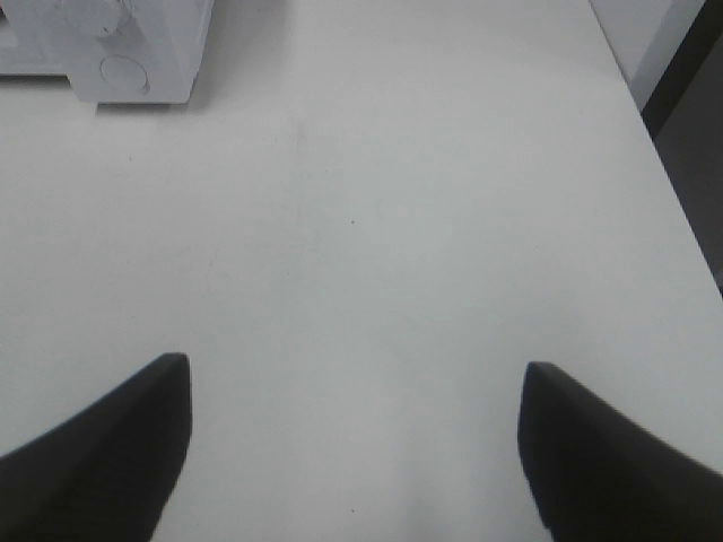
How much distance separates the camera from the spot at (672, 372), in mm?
368 mm

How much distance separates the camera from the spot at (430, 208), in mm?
441 mm

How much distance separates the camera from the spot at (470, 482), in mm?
325 mm

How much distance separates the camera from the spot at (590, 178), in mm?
464 mm

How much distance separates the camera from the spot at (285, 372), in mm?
361 mm

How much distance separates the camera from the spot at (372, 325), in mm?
380 mm

